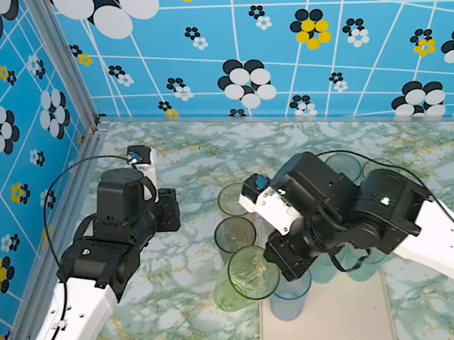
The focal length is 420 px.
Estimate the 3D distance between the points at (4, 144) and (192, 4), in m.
0.51
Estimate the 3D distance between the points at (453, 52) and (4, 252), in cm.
115.5
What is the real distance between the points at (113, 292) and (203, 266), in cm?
43.8
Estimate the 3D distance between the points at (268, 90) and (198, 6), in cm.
31.0
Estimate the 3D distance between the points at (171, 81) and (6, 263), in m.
0.59
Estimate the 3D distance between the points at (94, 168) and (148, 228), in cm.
57.6
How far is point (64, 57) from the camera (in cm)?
106.9
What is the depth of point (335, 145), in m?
1.17
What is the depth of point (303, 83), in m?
1.19
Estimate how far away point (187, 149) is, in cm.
116.4
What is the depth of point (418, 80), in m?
1.17
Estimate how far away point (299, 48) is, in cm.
110.1
